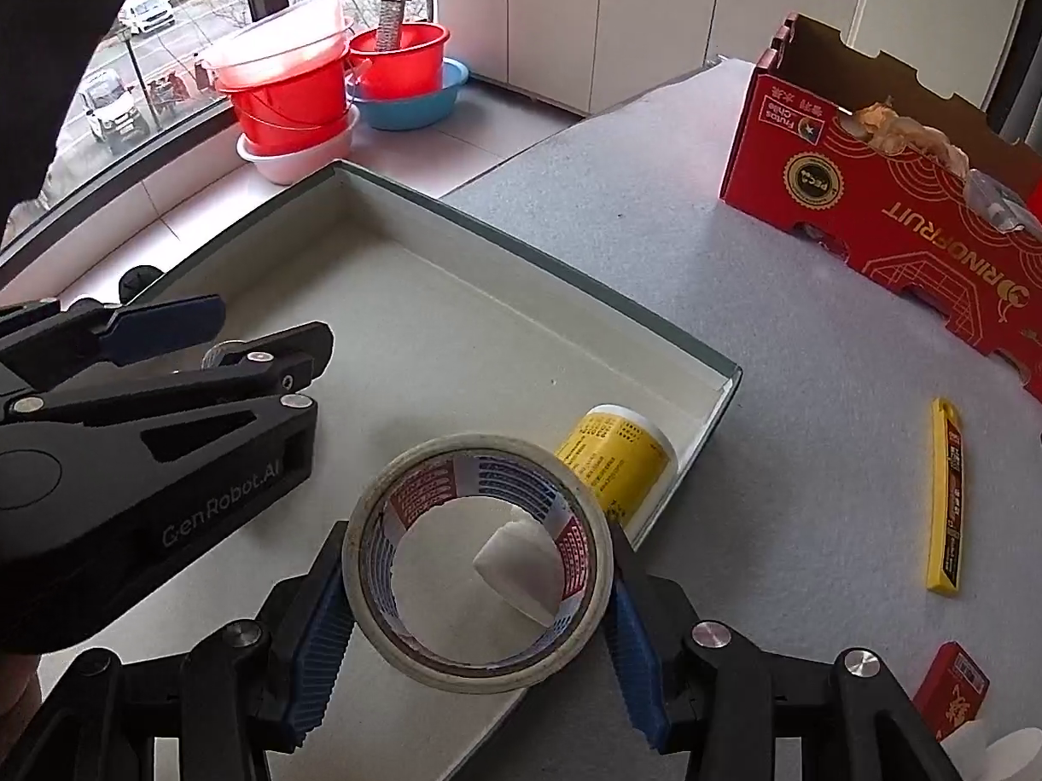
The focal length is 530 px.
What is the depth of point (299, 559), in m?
0.16
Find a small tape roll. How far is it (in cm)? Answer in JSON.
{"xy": [455, 467], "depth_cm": 10.8}
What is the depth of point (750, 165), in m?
0.24
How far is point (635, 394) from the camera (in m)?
0.19
